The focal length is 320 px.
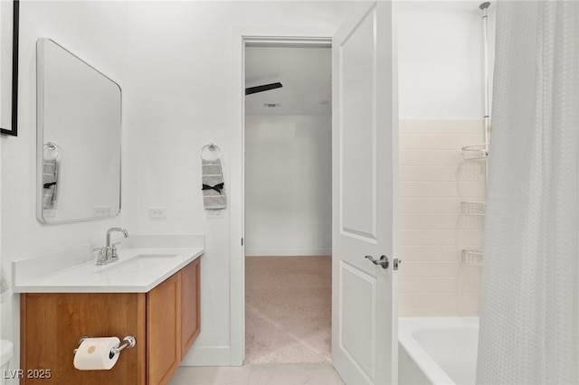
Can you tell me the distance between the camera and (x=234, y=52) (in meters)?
2.33

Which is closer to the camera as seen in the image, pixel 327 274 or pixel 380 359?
pixel 380 359

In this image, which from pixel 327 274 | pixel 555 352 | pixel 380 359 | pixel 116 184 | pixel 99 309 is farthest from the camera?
pixel 327 274

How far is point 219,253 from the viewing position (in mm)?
2338

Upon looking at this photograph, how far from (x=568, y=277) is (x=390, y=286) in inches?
40.5

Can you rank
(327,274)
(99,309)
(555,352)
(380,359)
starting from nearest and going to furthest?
(555,352)
(99,309)
(380,359)
(327,274)

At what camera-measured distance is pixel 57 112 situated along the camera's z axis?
1.60 m

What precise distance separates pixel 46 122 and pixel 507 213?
1.85 m

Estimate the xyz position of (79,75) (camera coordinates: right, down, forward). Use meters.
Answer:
(-1.15, -0.64, 1.77)

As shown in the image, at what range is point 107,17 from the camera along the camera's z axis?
2.07 m

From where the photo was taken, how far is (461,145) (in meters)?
2.18

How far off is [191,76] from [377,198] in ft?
5.27

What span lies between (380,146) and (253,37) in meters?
1.37

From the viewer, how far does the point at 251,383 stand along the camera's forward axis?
207 cm

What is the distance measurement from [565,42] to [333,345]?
215 cm

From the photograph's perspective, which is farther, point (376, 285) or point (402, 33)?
point (402, 33)

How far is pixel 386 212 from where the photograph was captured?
1549 mm

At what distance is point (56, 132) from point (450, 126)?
2318 mm

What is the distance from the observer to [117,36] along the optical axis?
220 cm

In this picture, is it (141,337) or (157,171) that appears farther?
(157,171)

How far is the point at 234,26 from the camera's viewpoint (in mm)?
2330

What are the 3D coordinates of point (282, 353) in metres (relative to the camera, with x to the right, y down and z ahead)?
(-0.05, 1.21, 2.42)

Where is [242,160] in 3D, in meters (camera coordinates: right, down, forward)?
(-0.34, -0.23, 2.35)
